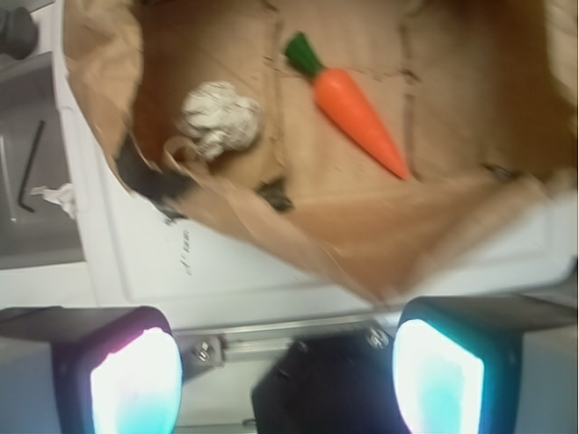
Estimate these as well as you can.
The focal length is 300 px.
Q: distance between the spot at pixel [358, 326] and the spot at pixel [374, 117], in inches? Answer in JSON.
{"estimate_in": 6.4}
The spot at pixel [374, 117] is how far from the camera, in inches? Answer in JSON.
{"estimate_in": 8.3}
Which sits closer to the camera, the whole carrot at [357, 108] or the spot at pixel [300, 335], in this frame? Answer in JSON.
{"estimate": "whole carrot at [357, 108]"}
Say the depth of the spot at pixel [557, 287]. Report lengths in inches. Answer in JSON.
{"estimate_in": 8.8}
Please report the distance between the lens and the spot at pixel [361, 135]. Report lengths in inches. Answer in JSON.
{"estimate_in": 8.4}
Depth of the spot at pixel [433, 53] from the viewer, in inches? Answer in JSON.
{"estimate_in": 8.3}
How far does the camera sit from the spot at pixel [358, 326], in inches? Answer in JSON.
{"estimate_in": 9.4}
